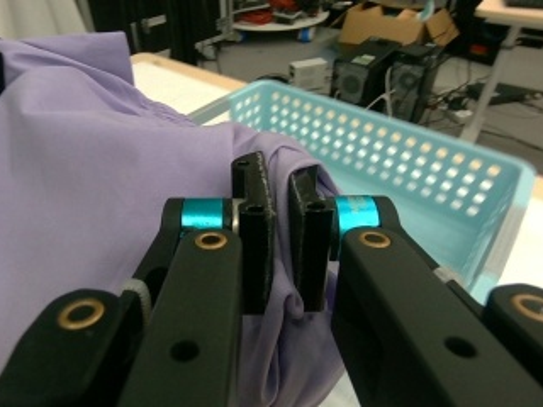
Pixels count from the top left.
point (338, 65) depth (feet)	5.4
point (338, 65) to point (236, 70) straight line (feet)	3.3
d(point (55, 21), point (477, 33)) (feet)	7.8
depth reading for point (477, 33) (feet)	7.8
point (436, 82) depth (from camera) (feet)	7.1
